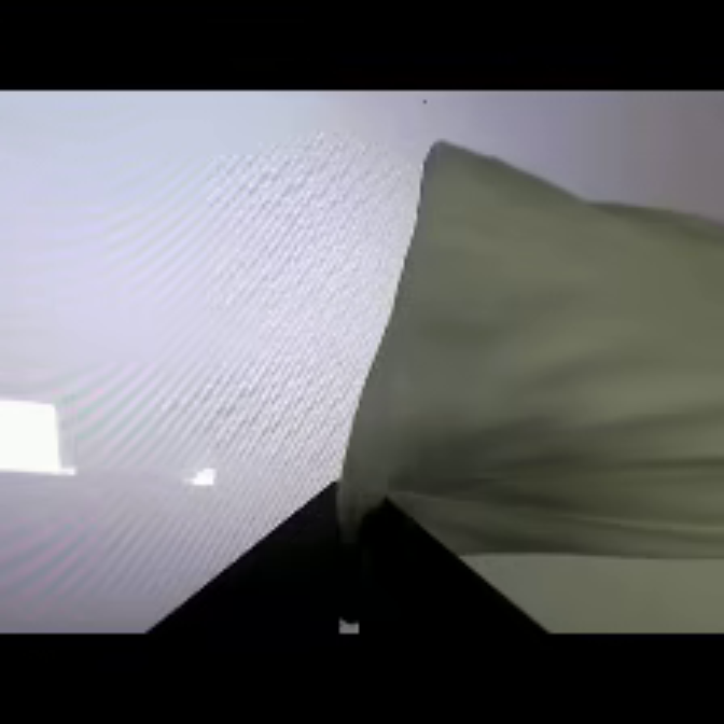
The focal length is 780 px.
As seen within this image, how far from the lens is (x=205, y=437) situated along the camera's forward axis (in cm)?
25.2

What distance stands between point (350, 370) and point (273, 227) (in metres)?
0.05

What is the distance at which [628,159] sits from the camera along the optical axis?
0.27 metres

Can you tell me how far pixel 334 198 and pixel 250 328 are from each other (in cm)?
4.9

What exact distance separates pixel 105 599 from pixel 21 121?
151 mm

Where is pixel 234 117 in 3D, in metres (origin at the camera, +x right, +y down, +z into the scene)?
(-0.031, -0.080, 0.239)

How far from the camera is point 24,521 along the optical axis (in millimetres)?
244

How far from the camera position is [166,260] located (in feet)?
0.79

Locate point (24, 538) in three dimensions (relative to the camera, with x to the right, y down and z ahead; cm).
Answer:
(-9.8, 5.1, 24.5)

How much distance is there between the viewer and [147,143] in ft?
0.77

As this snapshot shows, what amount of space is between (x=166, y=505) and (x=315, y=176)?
0.12 meters

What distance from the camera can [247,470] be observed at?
0.26 m

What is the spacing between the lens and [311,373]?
25.5 centimetres

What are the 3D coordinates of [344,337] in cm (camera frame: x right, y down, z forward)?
(0.3, -1.3, 25.5)

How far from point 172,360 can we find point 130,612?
85 millimetres

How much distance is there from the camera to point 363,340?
0.842 ft

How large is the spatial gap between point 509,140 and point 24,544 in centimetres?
20.4

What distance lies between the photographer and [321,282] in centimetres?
25.1
